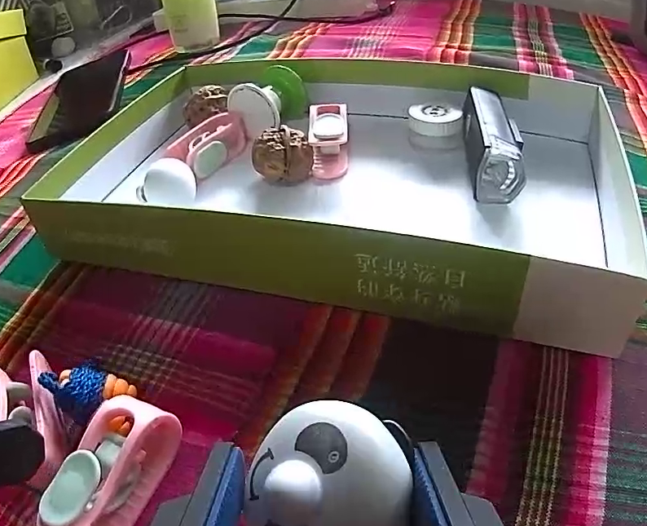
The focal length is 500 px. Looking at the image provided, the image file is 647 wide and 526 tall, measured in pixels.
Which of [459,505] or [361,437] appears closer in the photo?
[459,505]

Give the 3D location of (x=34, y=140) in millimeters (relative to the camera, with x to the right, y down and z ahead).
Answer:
(-214, -98, 324)

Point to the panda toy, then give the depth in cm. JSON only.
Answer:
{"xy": [324, 494], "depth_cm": 9.9}

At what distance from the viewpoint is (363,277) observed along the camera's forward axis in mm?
158

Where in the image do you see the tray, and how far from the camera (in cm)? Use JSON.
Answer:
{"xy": [569, 307], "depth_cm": 13.7}

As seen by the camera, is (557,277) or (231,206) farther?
(231,206)

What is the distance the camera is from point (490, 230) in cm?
19.2

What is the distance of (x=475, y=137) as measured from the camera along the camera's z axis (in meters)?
0.21

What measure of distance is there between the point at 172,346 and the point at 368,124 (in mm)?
163

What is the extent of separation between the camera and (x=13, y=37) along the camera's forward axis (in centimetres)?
46.4

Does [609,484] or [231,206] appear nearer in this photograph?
[609,484]

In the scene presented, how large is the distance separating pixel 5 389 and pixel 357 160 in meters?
0.18

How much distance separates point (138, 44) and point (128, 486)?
53.7 cm

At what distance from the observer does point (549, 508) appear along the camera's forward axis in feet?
0.36

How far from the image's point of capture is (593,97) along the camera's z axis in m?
0.22

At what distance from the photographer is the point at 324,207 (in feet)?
0.71

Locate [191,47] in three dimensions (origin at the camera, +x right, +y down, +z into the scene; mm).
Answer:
(-124, -210, 442)

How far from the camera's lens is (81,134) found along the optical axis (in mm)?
330

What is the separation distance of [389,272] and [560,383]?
0.06 meters
